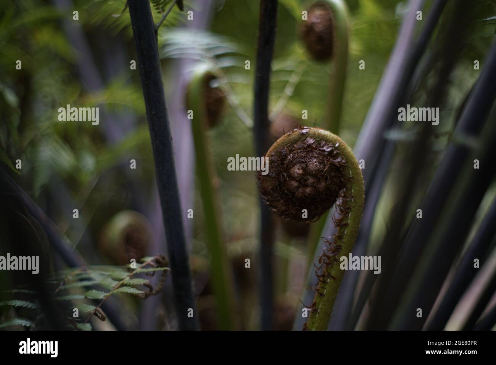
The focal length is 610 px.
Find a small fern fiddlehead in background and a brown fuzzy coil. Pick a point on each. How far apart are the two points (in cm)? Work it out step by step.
Small fern fiddlehead in background: at (206, 175), depth ≈ 45.9 cm
Brown fuzzy coil: at (303, 177), depth ≈ 31.7 cm
Offset in the image plane ≈ 6.0 cm
Depth offset = 45.9 − 31.7 = 14.2 cm
Total distance = √(offset in the image plane² + depth offset²) = √(6.0² + 14.2²) = 15.4 cm
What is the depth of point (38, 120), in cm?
56.0
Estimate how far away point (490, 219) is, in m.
0.35
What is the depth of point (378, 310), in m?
0.30
